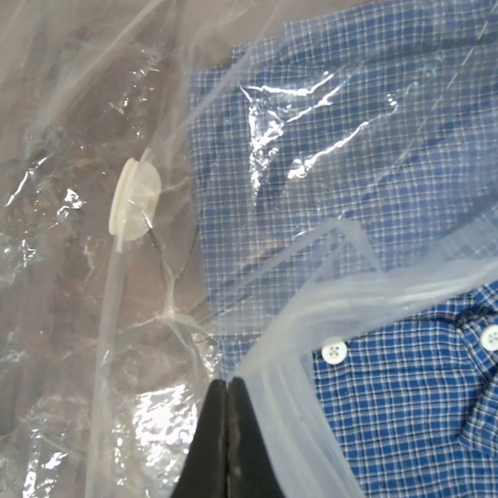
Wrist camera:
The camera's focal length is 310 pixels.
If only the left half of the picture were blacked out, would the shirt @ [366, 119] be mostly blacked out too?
No
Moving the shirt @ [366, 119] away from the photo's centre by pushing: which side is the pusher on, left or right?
Left
